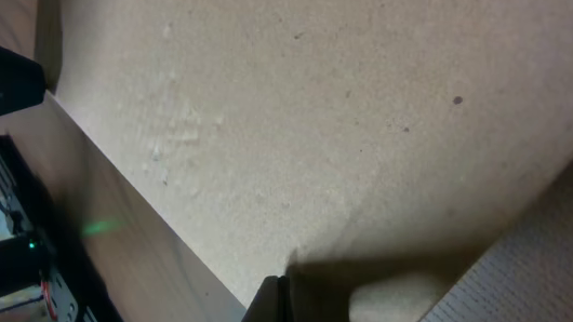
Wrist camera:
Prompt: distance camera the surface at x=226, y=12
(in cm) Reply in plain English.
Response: From where the picture was taken, the surface at x=226, y=12 is about 10.2 centimeters away.

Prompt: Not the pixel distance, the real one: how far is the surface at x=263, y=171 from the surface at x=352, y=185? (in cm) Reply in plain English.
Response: The straight-line distance between the surface at x=263, y=171 and the surface at x=352, y=185 is 2.7 centimeters.

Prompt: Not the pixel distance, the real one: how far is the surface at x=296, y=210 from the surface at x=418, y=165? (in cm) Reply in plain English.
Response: distance from the surface at x=296, y=210 to the surface at x=418, y=165 is roughly 3.3 centimeters

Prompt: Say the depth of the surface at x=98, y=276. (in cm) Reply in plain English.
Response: The distance between the camera and the surface at x=98, y=276 comes out to 39.0 centimeters.

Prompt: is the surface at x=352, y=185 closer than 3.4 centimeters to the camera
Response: Nope.

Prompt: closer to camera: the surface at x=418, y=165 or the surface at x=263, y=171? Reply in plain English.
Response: Of the surface at x=418, y=165 and the surface at x=263, y=171, the camera is closer to the surface at x=418, y=165.

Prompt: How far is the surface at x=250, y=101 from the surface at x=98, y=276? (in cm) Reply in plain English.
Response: The distance from the surface at x=250, y=101 to the surface at x=98, y=276 is 38.3 centimeters.

